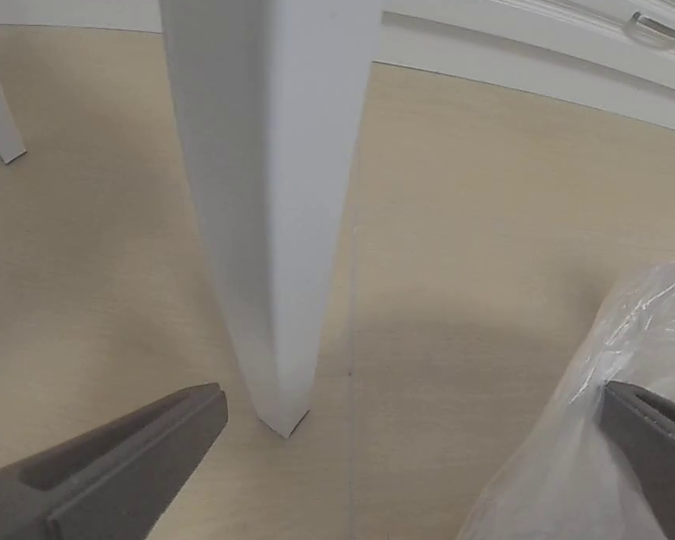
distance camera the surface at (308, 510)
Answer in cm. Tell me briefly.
Roughly 24.3 cm from the viewpoint.
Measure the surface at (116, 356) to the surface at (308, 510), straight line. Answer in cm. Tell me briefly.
The distance is about 16.5 cm.
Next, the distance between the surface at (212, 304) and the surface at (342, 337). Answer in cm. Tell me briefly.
Somewhere around 10.1 cm.
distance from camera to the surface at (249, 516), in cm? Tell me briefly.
Roughly 23.7 cm from the viewpoint.
